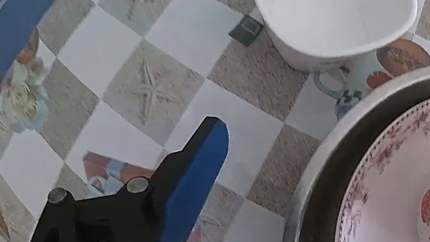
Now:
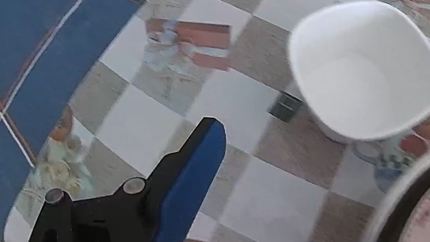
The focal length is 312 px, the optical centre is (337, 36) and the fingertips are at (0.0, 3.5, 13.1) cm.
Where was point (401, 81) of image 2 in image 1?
[372, 9]
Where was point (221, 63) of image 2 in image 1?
out of view
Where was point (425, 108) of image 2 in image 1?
[394, 33]
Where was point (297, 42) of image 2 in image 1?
out of view
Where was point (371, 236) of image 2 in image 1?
[315, 173]
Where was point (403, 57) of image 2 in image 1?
out of view
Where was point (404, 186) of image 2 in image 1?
[359, 116]
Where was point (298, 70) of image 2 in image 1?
out of view
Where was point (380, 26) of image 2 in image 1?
out of view
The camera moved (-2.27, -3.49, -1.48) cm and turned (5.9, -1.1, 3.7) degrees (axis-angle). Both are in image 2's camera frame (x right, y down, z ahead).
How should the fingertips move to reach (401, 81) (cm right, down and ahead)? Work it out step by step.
Match in image 1: (372, 9)
Lens distortion: small
Corrected for the turn = (372, 9) rotated by (-5.9, 1.1, -3.7) degrees = (377, 39)
Parallax in y = 39 - 81 = -42 px
Pixels from centre = 39 - 36 = 3 px
Depth = (focal length * move down - pixels from centre * move ahead) / parallax = (312 * (-3.49) - 3 * (-1.48)) / (-42) = (-1088.88 - (-4.44)) / (-42) = -1084.44 / (-42) = 25.8 cm
Right of the camera ≈ 5.5 cm
Down from the camera ≈ 3.8 cm
Offset = (right, down, depth) - fingertips = (5.5, 3.8, 25.8) - (0.0, 3.5, 13.1) = (5.5, 0.3, 12.7) cm
Between the fingers? no
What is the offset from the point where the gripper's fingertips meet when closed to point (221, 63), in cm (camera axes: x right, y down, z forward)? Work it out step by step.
Match in image 1: out of view, so can't triangulate
Depth ≈ 26.8 cm
Right of the camera ≈ -10.5 cm
Down from the camera ≈ 2.5 cm
Offset = (right, down, depth) - fingertips = (-10.5, 2.5, 26.8) - (0.0, 3.5, 13.1) = (-10.5, -1.0, 13.7) cm
Between the fingers? no
